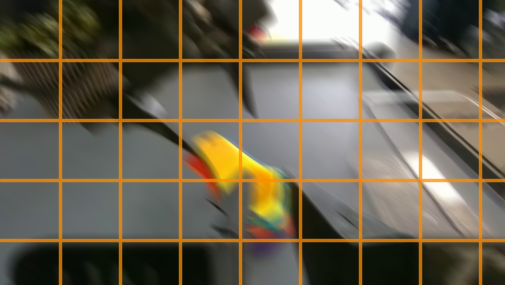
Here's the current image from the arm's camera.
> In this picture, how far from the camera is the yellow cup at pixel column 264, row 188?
~0.253m.
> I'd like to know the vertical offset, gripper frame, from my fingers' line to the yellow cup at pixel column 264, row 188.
Down 0.075m.
